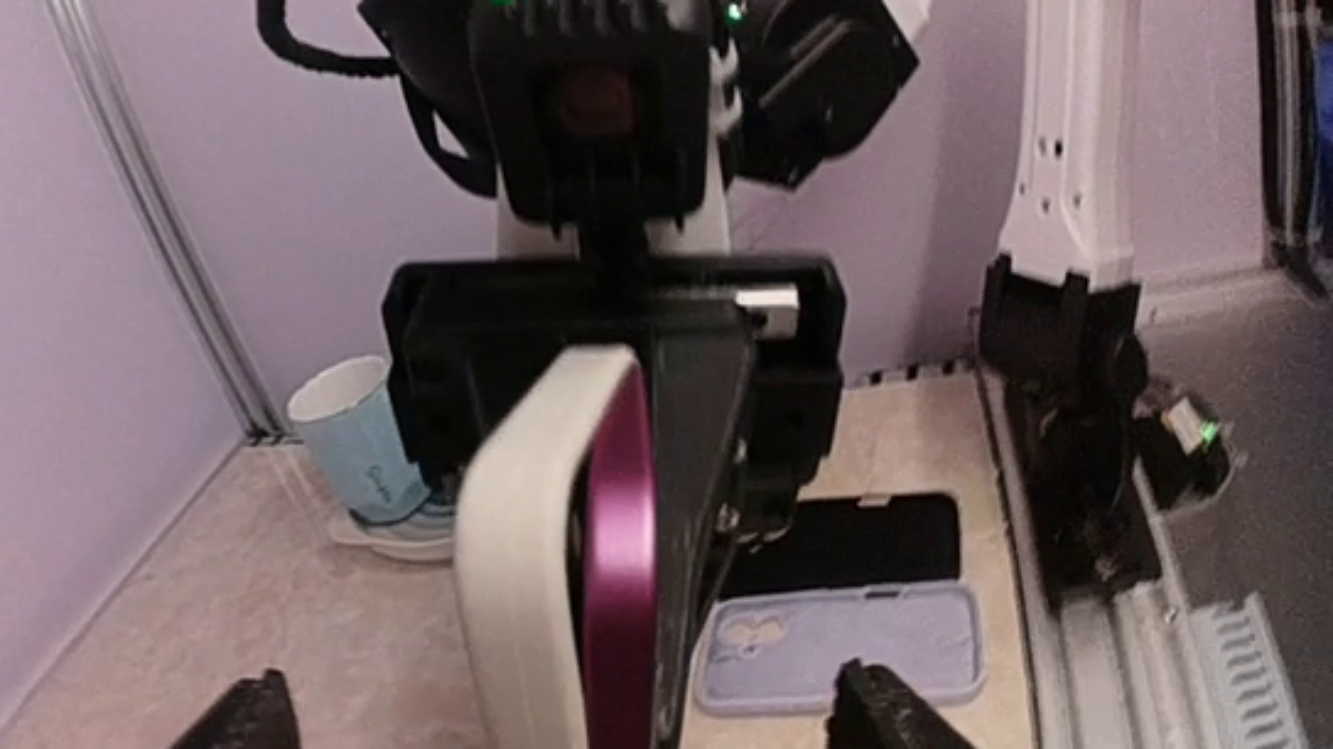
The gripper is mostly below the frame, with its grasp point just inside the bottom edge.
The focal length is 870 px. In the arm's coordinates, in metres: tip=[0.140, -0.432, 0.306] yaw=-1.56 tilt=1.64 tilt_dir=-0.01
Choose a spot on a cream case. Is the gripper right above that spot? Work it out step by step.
Cream case: pixel (516, 607)
Spot straight below the gripper: (560, 720)
Error right in the image: about 0.004 m
Error up in the image: about -0.007 m (measured in the arm's xy plane; from this camera angle, the point appears above the landing spot)
Image right, in the arm's axes = (cos(yaw), sin(yaw)) = (cos(-1.56), sin(-1.56)) = (0.011, -1.000)
Image up, in the arm's axes = (-sin(yaw), cos(yaw)) = (1.000, 0.011)
Move = error right * image right + error up * image up = 0.004 * (0.011, -1.000) + (-0.007) * (1.000, 0.011) = (-0.007, -0.004) m
Target = tip + move = (0.140, -0.432) + (-0.007, -0.004) = (0.133, -0.436) m
Distance to move = sqrt((-0.007)^2 + (-0.004)^2) = 0.008 m
Lined up (within 0.02 m)? 0.008 < 0.02, so yes
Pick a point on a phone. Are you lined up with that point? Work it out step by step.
Phone: pixel (614, 637)
Spot straight below the gripper: (560, 720)
Error right in the image: about 0.011 m
Error up in the image: about -0.007 m (measured in the arm's xy plane; from this camera angle, the point appears above the landing spot)
Image right, in the arm's axes = (cos(yaw), sin(yaw)) = (cos(-1.56), sin(-1.56)) = (0.011, -1.000)
Image up, in the arm's axes = (-sin(yaw), cos(yaw)) = (1.000, 0.011)
Move = error right * image right + error up * image up = 0.011 * (0.011, -1.000) + (-0.007) * (1.000, 0.011) = (-0.007, -0.011) m
Target = tip + move = (0.140, -0.432) + (-0.007, -0.011) = (0.133, -0.443) m
Distance to move = sqrt((-0.007)^2 + (-0.011)^2) = 0.013 m
Lined up (within 0.02 m)? 0.013 < 0.02, so yes
